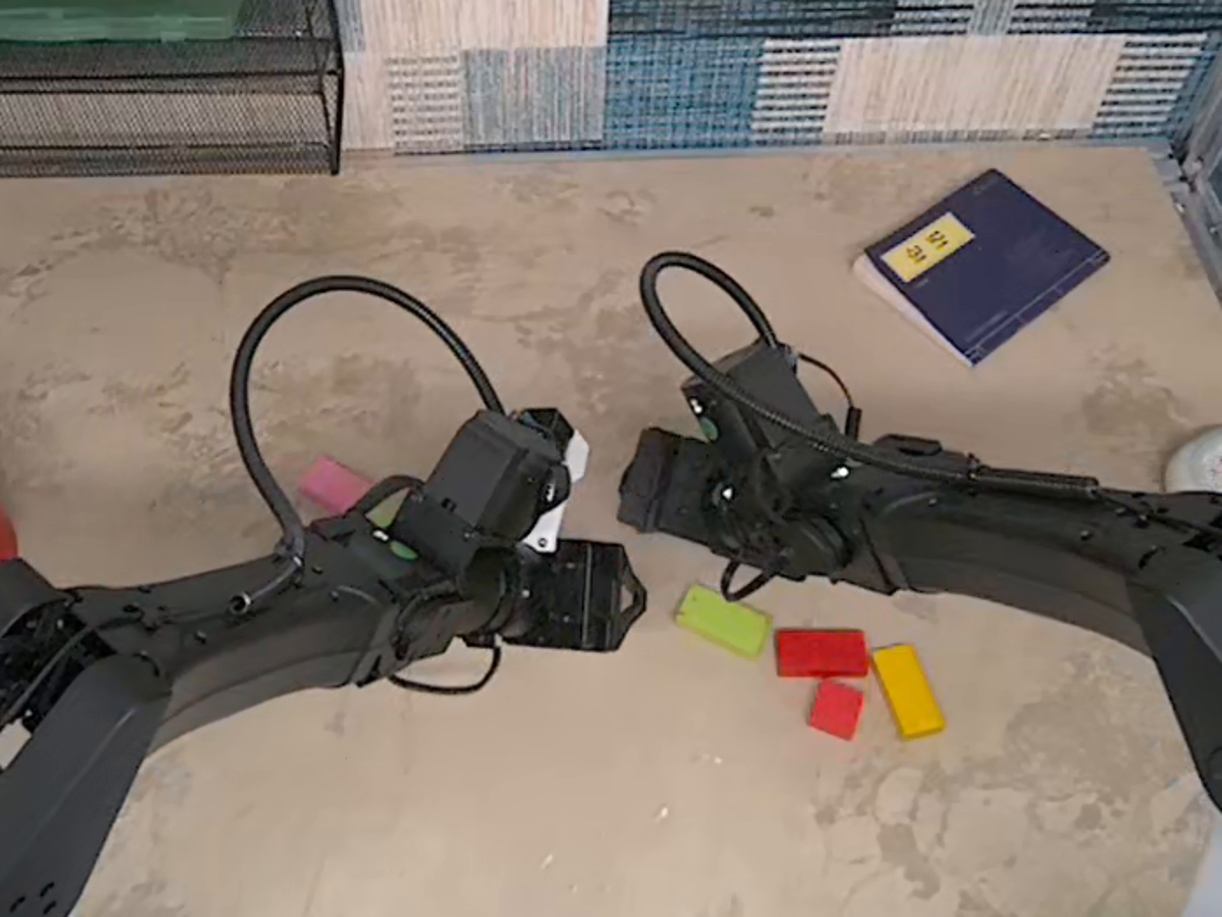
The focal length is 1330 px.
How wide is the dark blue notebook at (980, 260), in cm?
17.3
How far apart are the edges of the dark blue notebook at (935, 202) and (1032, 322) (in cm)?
13.2
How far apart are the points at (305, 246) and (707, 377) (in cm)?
53.9
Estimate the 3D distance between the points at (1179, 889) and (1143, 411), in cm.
36.7
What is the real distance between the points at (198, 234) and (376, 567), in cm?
57.3
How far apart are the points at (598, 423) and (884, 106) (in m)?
0.44
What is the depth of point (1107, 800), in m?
0.86
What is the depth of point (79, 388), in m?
1.08
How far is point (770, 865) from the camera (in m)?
0.84
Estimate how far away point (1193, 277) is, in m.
1.15
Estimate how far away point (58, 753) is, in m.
0.47
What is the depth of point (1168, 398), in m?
1.07
